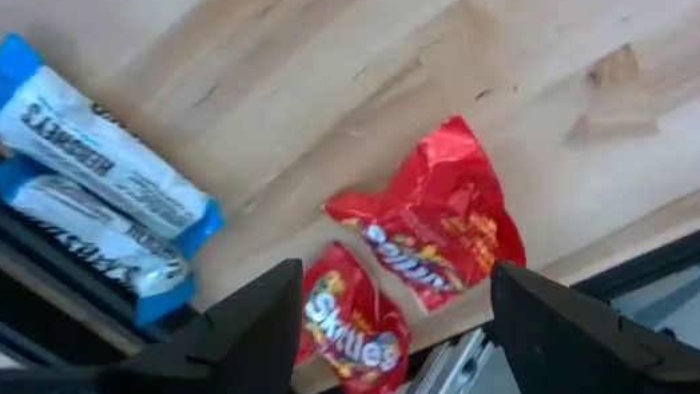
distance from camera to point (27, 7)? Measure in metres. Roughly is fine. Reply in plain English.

Its depth is about 0.14 m.

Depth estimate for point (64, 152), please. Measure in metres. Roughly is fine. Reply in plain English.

0.15 m or so.

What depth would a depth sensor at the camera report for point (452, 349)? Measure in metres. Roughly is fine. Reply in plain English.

0.22 m, roughly.

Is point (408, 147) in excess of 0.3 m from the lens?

no

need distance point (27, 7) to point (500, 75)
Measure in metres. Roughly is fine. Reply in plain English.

Best guess: 0.16 m.

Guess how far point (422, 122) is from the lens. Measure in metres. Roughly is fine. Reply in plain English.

Point (422, 122) sits about 0.16 m away.

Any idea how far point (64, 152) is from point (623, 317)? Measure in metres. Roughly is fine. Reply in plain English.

Roughly 0.17 m.

